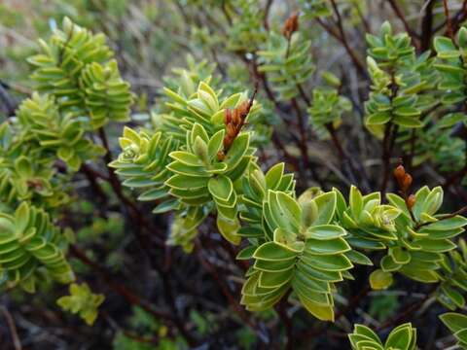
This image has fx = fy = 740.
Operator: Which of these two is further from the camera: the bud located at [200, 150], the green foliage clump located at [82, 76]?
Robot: green foliage clump
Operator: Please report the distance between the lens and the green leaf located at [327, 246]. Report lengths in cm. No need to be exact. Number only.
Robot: 27
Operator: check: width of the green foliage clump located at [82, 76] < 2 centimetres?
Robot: No
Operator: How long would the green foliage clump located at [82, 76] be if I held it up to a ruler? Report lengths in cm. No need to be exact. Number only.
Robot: 5
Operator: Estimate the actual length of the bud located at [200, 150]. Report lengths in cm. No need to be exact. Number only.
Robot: 1
